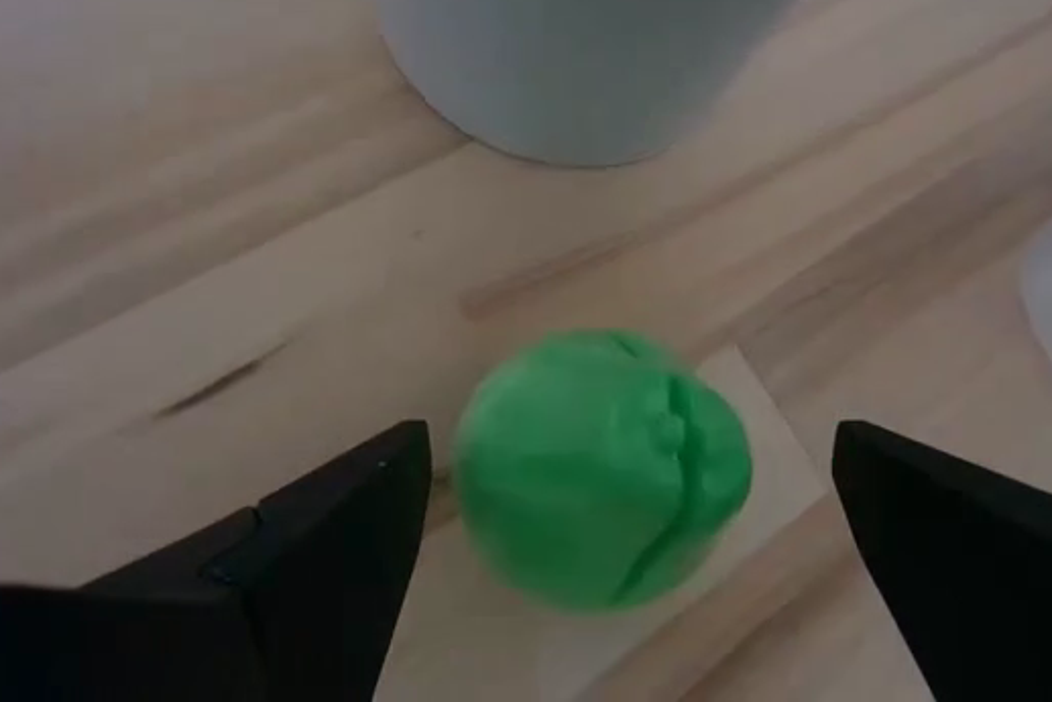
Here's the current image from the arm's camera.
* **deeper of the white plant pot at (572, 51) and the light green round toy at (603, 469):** The white plant pot.
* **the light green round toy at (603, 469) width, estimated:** 47 millimeters.
